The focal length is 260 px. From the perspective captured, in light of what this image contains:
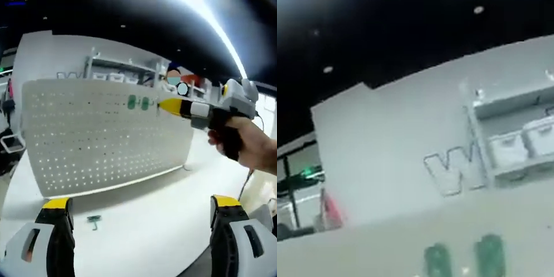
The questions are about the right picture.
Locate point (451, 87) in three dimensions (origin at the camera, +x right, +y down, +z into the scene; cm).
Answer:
(41.7, -57.4, 290.1)

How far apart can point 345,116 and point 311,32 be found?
1186 millimetres

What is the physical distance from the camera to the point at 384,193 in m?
2.754

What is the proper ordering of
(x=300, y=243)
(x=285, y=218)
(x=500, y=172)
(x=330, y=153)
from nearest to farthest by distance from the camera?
(x=300, y=243) < (x=500, y=172) < (x=330, y=153) < (x=285, y=218)

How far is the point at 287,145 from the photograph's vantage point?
392.0 centimetres

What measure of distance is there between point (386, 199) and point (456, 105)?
1.263 meters

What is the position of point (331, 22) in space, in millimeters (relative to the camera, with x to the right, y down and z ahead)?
(-629, -1041, 2068)

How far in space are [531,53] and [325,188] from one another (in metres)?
2.871

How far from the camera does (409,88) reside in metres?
3.020

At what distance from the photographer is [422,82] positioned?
2.996 metres

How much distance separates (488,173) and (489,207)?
74.01 inches

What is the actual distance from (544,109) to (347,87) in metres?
2.175

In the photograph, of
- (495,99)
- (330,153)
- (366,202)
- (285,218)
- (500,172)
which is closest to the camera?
(500,172)

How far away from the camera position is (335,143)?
298.0cm

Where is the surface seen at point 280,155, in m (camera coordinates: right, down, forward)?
(-2.213, 0.227, 3.987)

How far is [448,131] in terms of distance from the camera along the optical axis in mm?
2825

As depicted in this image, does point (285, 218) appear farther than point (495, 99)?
Yes

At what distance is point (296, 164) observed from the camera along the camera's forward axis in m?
3.904

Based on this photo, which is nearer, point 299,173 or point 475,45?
point 475,45

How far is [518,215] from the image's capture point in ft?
0.729

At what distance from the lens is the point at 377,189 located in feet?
9.096

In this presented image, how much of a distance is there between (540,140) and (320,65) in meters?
2.131

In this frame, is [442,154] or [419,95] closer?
[442,154]
